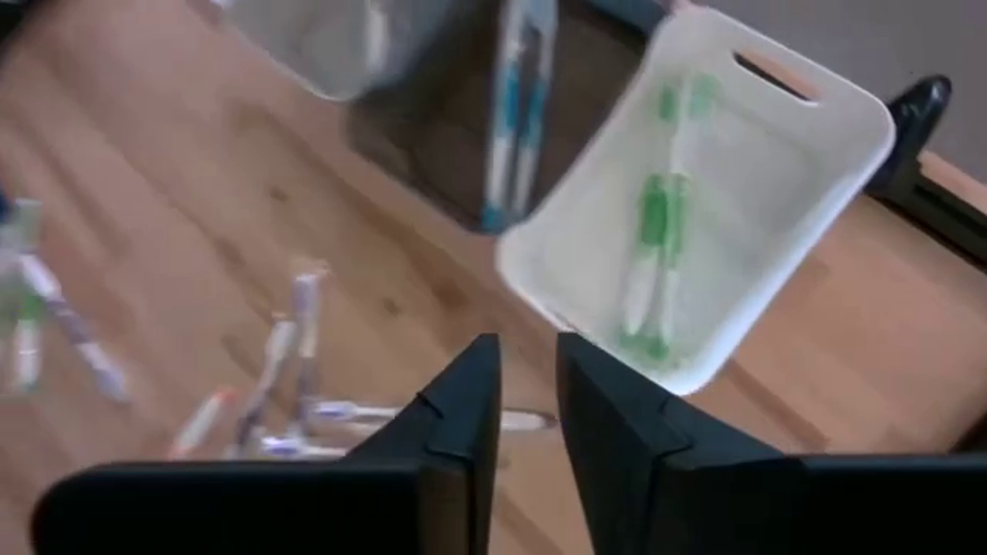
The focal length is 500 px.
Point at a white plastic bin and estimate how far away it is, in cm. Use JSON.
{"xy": [782, 154], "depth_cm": 33.0}
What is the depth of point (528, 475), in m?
0.355
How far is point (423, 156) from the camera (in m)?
0.399
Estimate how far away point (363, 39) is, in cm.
40.6
